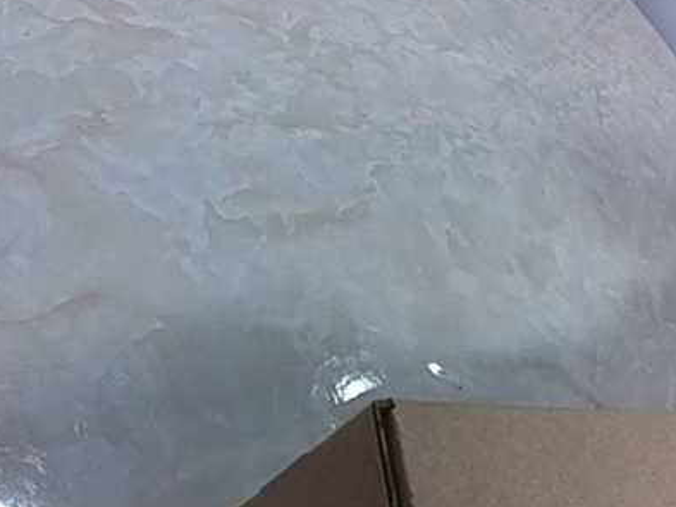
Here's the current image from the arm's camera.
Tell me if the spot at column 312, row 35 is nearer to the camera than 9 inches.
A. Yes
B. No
B. No
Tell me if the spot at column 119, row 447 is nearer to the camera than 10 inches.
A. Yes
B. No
A. Yes
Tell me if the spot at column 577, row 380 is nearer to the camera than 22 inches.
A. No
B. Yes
B. Yes
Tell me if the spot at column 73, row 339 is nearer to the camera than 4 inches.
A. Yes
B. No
B. No
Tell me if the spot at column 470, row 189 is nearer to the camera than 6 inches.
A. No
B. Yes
A. No
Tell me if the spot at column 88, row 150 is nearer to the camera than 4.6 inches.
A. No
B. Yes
A. No
